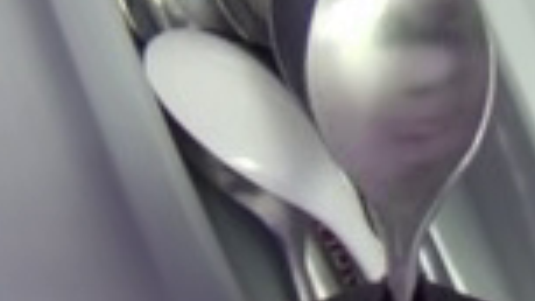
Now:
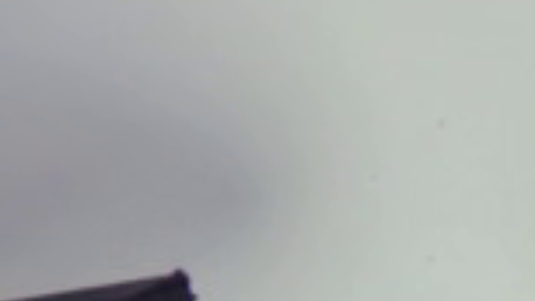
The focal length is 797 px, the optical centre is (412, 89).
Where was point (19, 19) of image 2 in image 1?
out of view
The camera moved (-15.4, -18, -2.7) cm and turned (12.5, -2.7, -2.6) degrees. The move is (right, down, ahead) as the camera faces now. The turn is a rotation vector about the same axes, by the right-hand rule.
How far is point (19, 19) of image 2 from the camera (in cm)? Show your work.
Same point in image 1: out of view, so can't triangulate
Depth ≈ 19.5 cm
